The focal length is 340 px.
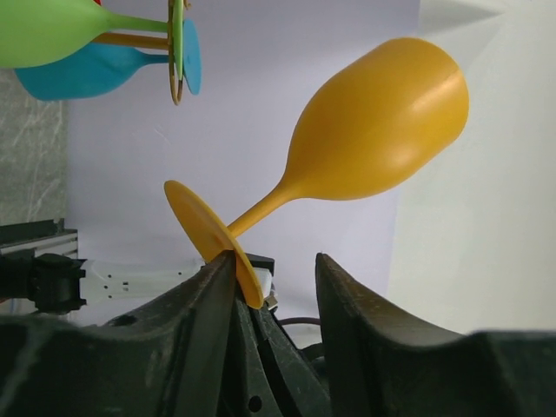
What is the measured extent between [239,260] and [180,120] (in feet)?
2.512

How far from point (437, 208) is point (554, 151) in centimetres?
41.1

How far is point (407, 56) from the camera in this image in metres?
0.181

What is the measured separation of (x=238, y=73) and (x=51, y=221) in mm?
550

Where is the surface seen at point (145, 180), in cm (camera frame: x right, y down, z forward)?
(-32.7, -7.6, 84.2)

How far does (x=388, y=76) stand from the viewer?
17.4 cm

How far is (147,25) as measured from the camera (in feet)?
0.836

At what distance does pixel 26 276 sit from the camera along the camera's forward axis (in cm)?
49.7

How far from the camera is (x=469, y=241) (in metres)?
0.993

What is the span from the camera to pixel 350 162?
0.175 metres

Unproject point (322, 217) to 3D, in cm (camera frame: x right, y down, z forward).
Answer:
(12.3, 1.8, 91.9)

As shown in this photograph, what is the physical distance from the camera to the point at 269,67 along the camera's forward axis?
0.858 meters

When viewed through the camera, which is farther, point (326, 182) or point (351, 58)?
point (351, 58)

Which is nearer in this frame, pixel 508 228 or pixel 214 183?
pixel 214 183

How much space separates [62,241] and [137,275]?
0.350 m

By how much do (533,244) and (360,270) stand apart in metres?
0.559

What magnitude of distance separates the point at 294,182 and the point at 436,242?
925 mm

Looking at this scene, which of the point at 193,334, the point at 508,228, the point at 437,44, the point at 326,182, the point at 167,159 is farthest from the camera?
the point at 508,228

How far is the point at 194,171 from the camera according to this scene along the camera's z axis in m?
0.857

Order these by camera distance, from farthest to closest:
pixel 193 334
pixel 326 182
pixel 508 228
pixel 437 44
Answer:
1. pixel 508 228
2. pixel 437 44
3. pixel 326 182
4. pixel 193 334

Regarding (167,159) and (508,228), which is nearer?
(167,159)

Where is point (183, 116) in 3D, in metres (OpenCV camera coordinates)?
(-0.232, -0.234, 0.841)

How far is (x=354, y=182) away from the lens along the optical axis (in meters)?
0.181
